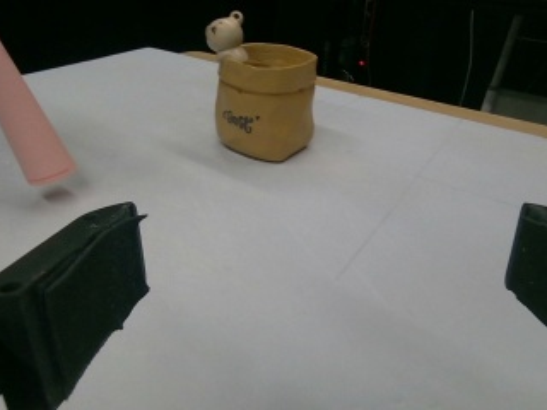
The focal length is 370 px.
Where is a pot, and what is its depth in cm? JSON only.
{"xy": [265, 103], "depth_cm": 27.4}
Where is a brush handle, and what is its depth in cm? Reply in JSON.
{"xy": [9, 94], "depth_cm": 22.7}
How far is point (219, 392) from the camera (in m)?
0.15
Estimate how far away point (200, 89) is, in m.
0.45
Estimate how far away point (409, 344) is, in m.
0.17
